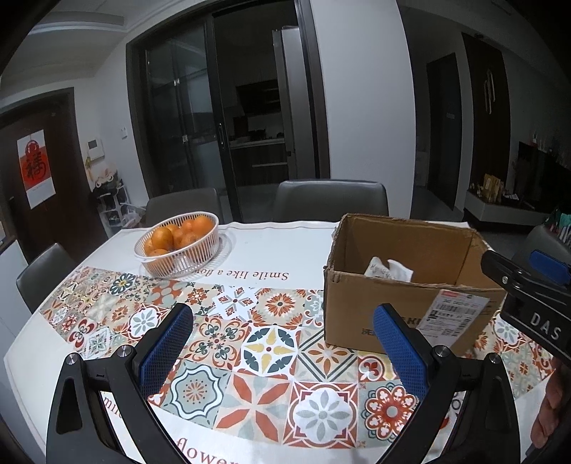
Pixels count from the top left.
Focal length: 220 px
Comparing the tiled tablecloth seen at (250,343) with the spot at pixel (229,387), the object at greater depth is the tiled tablecloth seen at (250,343).
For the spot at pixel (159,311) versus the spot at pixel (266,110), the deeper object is the spot at pixel (266,110).
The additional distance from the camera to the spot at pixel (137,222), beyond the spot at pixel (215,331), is one hundred twenty-eight centimetres.
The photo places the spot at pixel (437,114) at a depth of two hundred twenty-two centimetres.
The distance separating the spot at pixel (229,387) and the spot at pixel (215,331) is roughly twelve centimetres.
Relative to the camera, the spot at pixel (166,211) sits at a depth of seventy-seven centimetres.
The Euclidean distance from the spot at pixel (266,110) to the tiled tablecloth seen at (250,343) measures three hundred fifty-seven centimetres.
